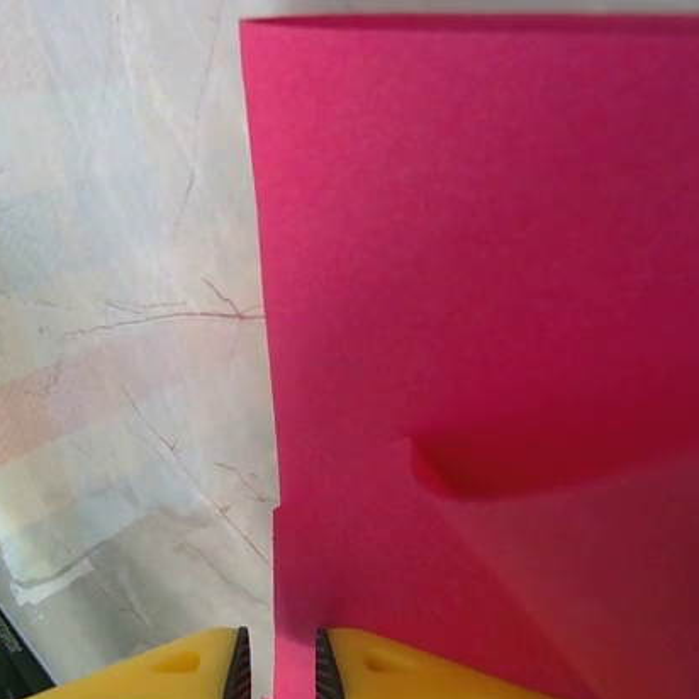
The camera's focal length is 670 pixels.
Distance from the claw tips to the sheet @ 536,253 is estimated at 6.6 centimeters.
